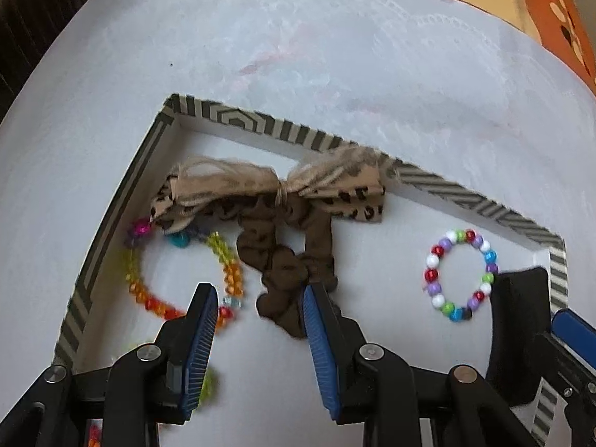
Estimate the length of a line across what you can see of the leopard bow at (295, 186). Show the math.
True span ≈ 13.2 cm
Endpoints: (157, 194), (381, 182)
Span in pixels = √((381 − 157)² + (194 − 182)²) = 224 px
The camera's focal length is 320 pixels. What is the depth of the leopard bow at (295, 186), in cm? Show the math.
Depth = focal length × true span ÷ span in pixels = 320 × 13.2 ÷ 224 = 18.9 cm
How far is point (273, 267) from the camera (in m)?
0.167
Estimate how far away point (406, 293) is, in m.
0.186
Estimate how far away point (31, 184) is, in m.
0.184
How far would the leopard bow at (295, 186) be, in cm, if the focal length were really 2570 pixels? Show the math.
Depth = focal length × true span ÷ span in pixels = 2570 × 13.2 ÷ 224 = 151.4 cm
